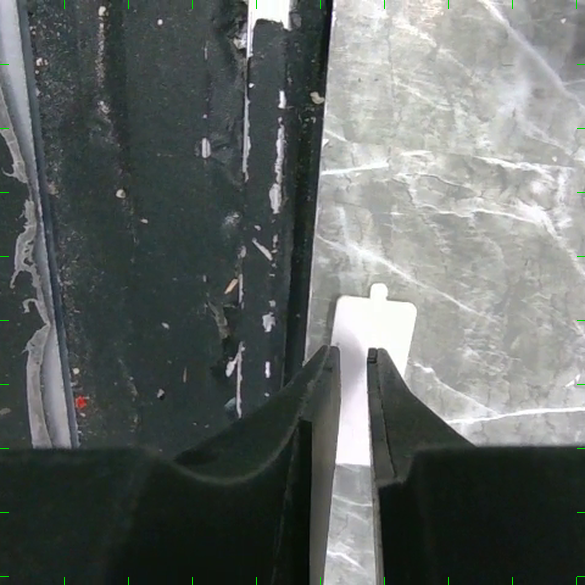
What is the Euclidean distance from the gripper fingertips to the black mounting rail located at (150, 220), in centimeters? 6.6
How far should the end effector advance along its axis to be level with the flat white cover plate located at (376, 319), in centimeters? 1.5
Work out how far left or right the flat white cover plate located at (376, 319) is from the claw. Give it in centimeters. right by 0.7
